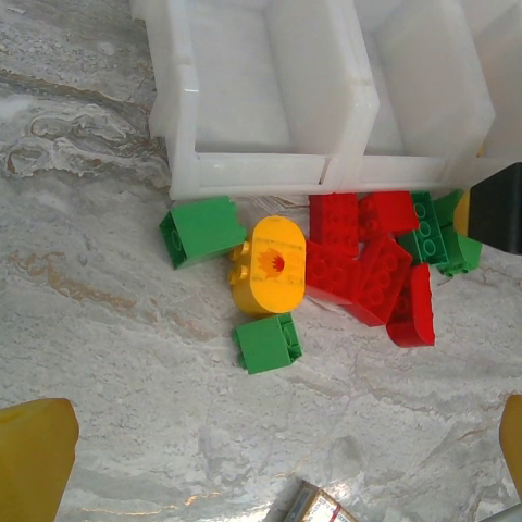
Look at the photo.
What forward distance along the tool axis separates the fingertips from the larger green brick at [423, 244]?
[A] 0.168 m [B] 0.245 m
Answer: [B]
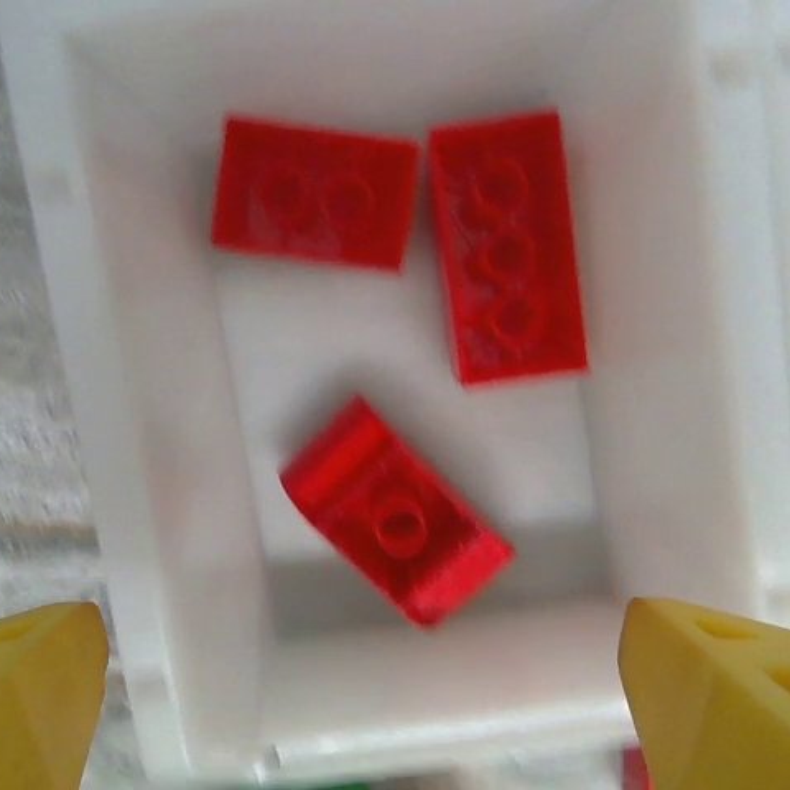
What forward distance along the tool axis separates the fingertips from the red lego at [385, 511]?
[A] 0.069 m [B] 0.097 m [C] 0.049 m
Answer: [A]
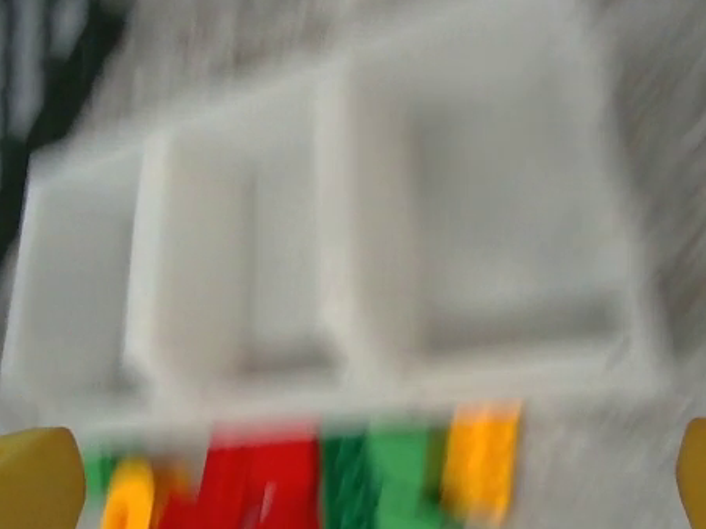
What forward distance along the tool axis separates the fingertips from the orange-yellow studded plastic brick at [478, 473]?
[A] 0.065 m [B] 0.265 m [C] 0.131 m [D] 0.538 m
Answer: [C]
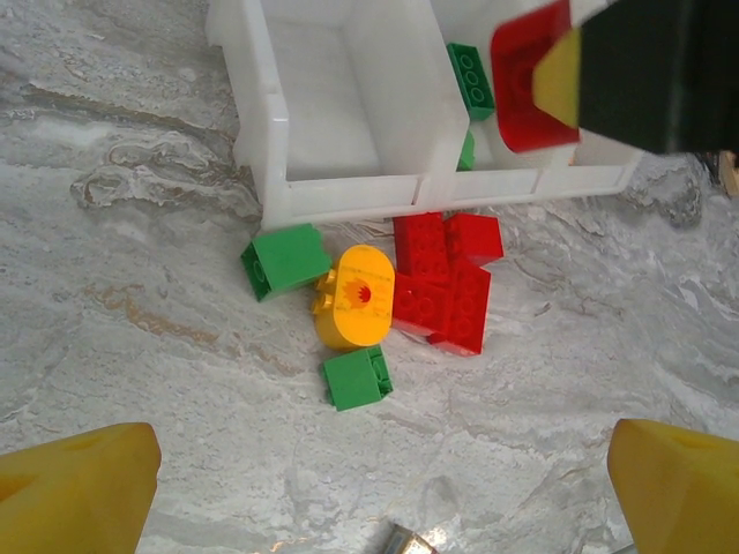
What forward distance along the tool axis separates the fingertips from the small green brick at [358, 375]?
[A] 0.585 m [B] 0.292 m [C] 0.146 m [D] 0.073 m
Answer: [C]
